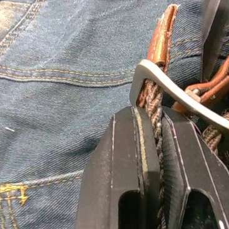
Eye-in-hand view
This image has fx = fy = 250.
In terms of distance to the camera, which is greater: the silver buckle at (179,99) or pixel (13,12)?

pixel (13,12)

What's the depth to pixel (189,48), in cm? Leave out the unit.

11

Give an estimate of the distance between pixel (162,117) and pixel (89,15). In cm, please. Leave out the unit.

12

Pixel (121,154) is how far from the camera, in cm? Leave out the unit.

7

